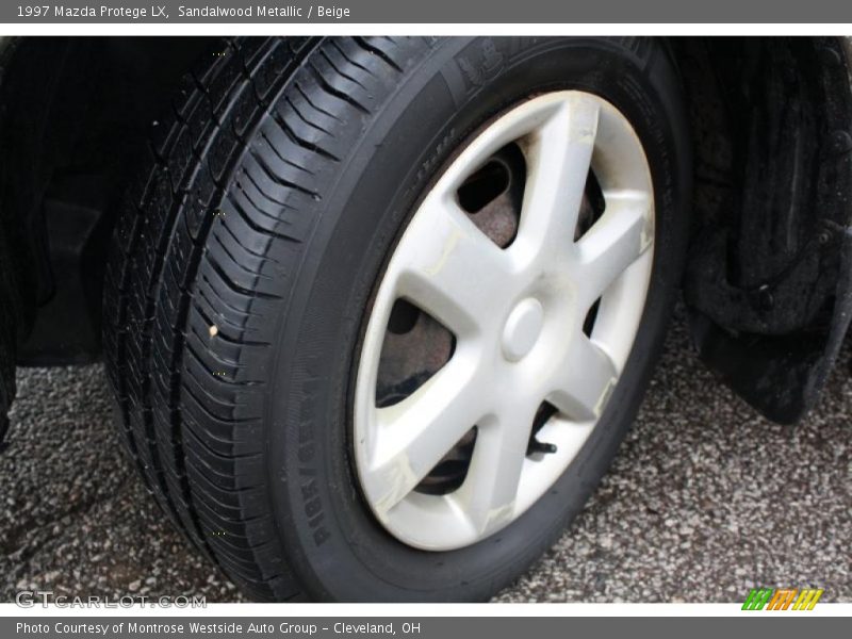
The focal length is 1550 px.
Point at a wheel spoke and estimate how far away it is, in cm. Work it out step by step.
Position in the image: (558, 173)
Edges: (538, 249), (578, 94)
Size in the image = sqrt((578 - 538)**2 + (249 - 94)**2) = 160 px
Physical size ~ 12.2 cm
Depth = focal length * physical size / size in the image = 1550 * 12.2 / 160 = 118.2 cm
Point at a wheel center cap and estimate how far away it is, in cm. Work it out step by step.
Position in the image: (522, 329)
Edges: (509, 359), (535, 299)
Size in the image = sqrt((535 - 509)**2 + (359 - 299)**2) = 65 px
Physical size ~ 5.0 cm
Depth = focal length * physical size / size in the image = 1550 * 5.0 / 65 = 119.2 cm
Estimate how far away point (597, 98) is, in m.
1.189
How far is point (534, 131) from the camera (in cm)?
116.8
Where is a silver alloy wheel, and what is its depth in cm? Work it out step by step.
Position in the image: (510, 324)
Edges: (418, 547), (603, 100)
Size in the image = sqrt((603 - 418)**2 + (547 - 100)**2) = 484 px
Physical size ~ 37.4 cm
Depth = focal length * physical size / size in the image = 1550 * 37.4 / 484 = 119.8 cm
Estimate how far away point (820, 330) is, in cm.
131.3
